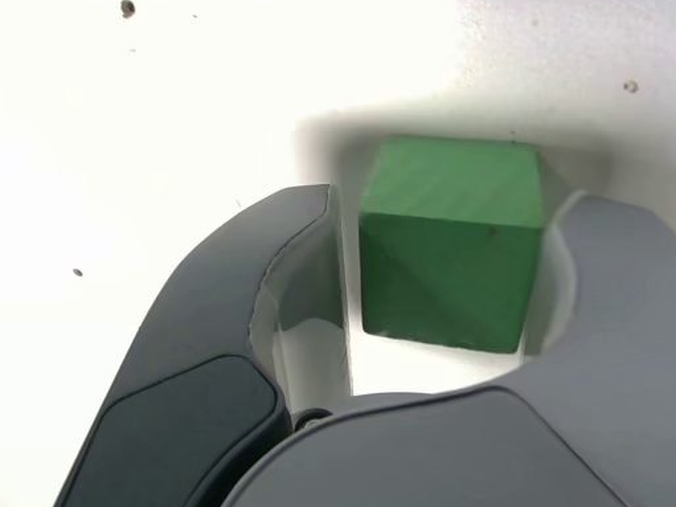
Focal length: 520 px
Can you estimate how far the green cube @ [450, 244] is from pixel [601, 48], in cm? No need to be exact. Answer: Somewhere around 6 cm.
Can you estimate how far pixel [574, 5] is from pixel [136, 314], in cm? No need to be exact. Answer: Somewhere around 20 cm.
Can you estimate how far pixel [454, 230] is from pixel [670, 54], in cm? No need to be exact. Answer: Somewhere around 7 cm.
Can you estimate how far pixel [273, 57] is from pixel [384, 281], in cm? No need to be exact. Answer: Somewhere around 7 cm.
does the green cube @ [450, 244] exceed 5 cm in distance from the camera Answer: yes
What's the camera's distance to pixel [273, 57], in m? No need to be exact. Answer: Around 0.14 m.
